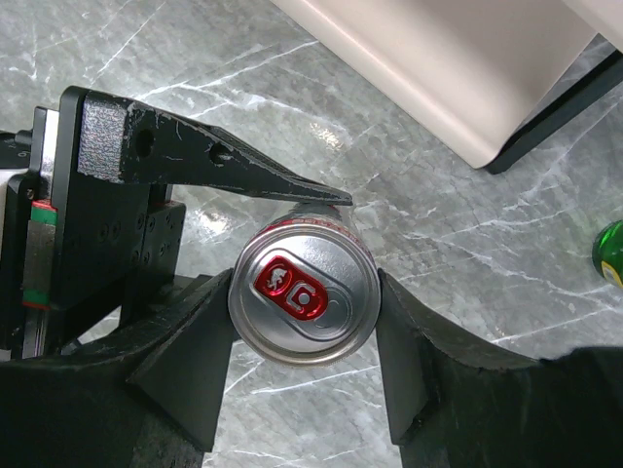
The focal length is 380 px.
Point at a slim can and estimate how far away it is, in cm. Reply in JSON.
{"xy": [306, 287], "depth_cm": 12.9}
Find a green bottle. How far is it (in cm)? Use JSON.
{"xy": [608, 243], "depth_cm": 31.5}
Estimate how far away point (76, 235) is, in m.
0.107
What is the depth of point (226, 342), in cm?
13.0
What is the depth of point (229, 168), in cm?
13.8
